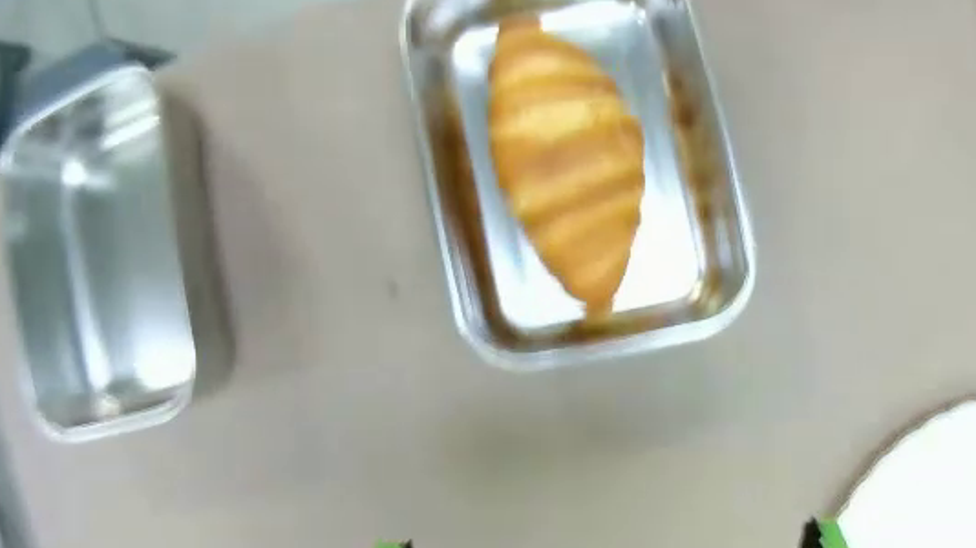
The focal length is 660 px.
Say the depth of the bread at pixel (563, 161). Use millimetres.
275mm, roughly.

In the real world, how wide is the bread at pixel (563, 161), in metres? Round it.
Maybe 0.07m.

